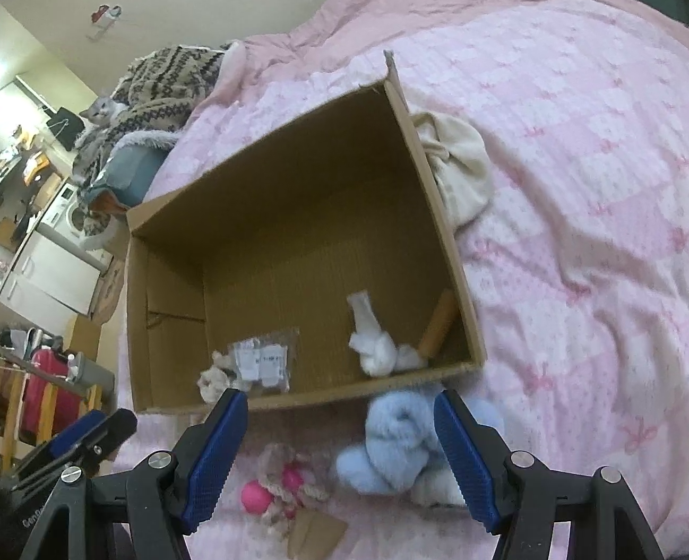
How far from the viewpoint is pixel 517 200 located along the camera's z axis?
27.4 centimetres

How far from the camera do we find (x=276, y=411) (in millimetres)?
270

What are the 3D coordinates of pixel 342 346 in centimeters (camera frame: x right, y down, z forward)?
(-0.2, 5.6, 26.8)

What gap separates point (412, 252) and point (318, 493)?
0.657ft

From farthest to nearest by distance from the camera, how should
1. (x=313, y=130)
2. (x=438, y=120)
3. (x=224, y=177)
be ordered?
(x=438, y=120) → (x=224, y=177) → (x=313, y=130)

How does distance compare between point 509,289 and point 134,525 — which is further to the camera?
point 509,289

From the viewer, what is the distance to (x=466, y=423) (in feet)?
0.288

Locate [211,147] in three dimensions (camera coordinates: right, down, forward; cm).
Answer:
(-29.8, -30.5, 65.5)

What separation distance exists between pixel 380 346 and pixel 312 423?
88 millimetres

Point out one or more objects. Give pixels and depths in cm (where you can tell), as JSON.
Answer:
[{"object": "tan stick", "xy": [439, 323], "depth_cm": 22.5}, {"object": "clear plastic packet", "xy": [264, 360]}, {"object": "cream cloth", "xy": [458, 161], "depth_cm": 29.7}, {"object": "pink rope toy", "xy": [282, 487]}, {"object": "open cardboard box", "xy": [452, 251], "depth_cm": 15.1}, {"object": "light blue plush", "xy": [393, 445], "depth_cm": 14.2}]

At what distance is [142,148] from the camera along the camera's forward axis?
0.609m

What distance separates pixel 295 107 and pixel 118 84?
957mm

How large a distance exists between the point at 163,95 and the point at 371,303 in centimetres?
87.5

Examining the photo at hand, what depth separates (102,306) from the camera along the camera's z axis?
80.69 inches

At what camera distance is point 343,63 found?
0.765 meters

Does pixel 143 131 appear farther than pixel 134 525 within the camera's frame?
Yes

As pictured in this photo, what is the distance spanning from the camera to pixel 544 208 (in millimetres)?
251

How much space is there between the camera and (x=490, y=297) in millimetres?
236
